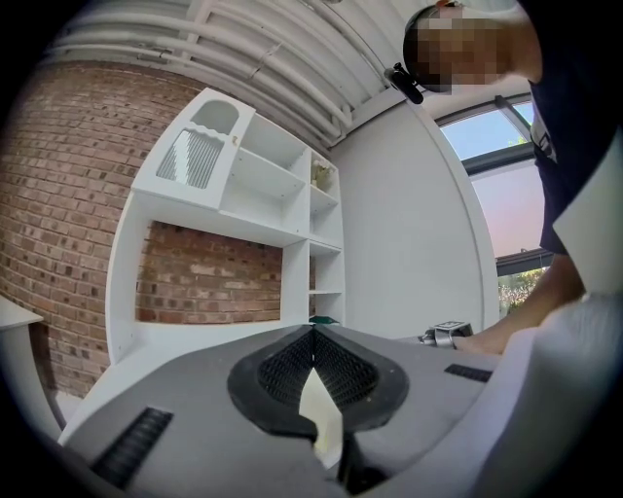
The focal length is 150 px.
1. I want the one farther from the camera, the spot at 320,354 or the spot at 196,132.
The spot at 196,132
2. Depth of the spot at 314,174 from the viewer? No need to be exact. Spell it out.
Ninety-seven centimetres
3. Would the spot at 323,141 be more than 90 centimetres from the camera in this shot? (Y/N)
Y
